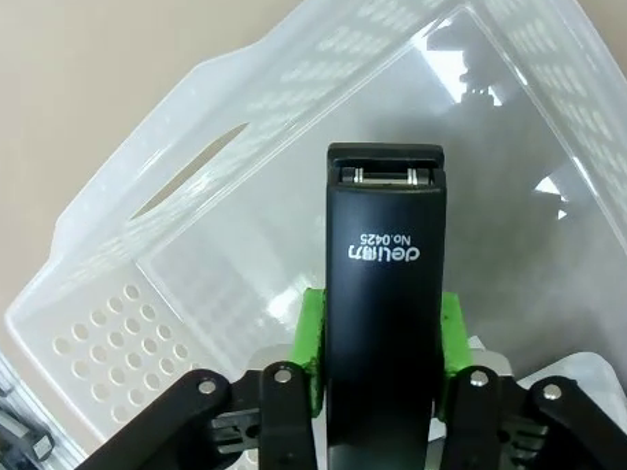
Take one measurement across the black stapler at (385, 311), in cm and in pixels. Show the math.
True size ≈ 2.5 cm
Endpoints: (325, 310), (439, 313)
Size in pixels = √((439 - 325)² + (313 - 310)²) = 114 px
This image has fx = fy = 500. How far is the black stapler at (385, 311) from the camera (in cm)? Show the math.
Distance = focal length × true size / size in pixels = 500 × 2.5 / 114 = 11.0 cm
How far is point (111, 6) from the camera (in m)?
0.20
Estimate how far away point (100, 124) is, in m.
0.23
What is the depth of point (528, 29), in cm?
14.8
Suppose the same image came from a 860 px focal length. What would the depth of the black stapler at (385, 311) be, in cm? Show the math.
Distance = focal length × true size / size in pixels = 860 × 2.5 / 114 = 18.9 cm
